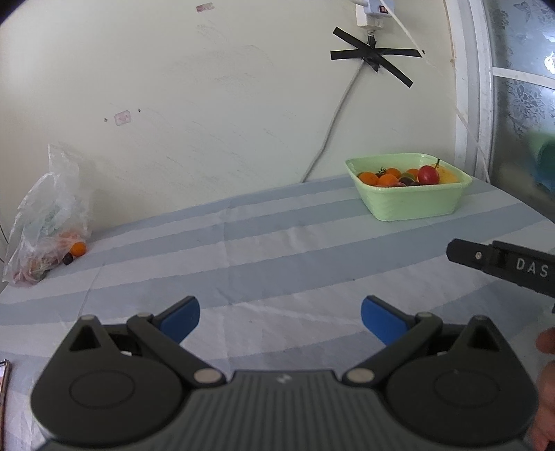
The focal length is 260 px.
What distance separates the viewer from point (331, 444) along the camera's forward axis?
1.47 inches

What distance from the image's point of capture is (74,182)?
0.393 metres

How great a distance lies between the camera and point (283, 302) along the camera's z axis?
23.5 cm

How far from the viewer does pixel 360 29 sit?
36.5 centimetres

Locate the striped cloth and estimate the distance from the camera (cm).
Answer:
[278, 250], 30.7 cm

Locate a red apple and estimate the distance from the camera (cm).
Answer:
(428, 174), 27.7 cm

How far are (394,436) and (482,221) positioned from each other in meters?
0.362

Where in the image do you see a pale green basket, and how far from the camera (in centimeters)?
(416, 205), 29.7 centimeters

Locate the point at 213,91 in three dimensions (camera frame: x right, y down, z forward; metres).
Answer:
(-0.128, -0.265, 0.397)

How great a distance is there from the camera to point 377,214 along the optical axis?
12.80 inches

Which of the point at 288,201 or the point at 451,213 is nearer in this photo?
the point at 451,213

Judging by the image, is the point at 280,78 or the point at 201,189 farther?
the point at 201,189

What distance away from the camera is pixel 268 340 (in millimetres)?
200

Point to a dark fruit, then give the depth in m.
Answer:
(68, 258), 0.361 m

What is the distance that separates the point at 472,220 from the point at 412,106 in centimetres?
31.8

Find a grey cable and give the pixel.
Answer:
(330, 129)

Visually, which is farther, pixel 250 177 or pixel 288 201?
pixel 250 177

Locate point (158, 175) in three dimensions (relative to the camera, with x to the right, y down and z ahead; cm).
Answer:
(-24.7, -12.6, 45.6)

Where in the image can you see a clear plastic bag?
(49,222)

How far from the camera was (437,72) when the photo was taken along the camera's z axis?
16.74 inches

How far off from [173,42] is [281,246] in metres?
0.409

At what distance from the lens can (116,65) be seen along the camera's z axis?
323 mm

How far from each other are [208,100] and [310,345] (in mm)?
425
